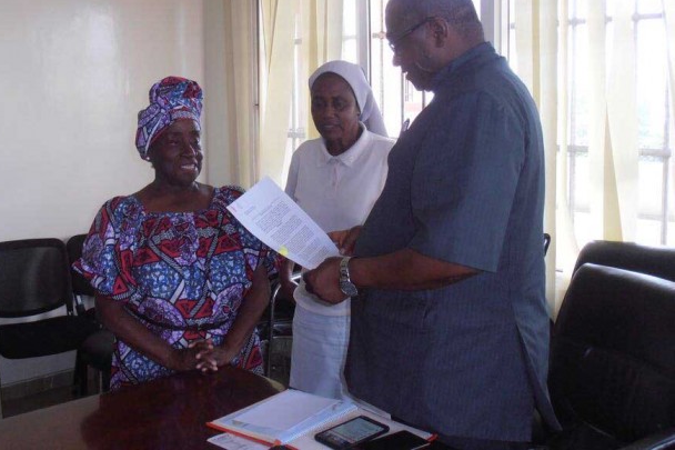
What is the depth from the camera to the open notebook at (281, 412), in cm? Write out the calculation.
Edge pixels: (208, 424), (355, 407)
Real size across the line of sight: about 31.5 cm
Apparent size = sqrt((355 - 208)^2 + (424 - 407)^2) = 148 px
Focal length: about 770 px
Depth = focal length * real size / apparent size = 770 * 31.5 / 148 = 163.9 cm
